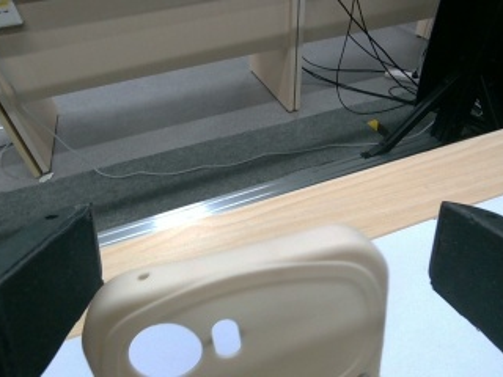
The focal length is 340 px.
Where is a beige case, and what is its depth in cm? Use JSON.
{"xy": [296, 286], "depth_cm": 8.6}
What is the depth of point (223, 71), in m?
2.129
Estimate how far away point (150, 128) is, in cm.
172.0
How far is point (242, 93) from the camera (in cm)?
190.7
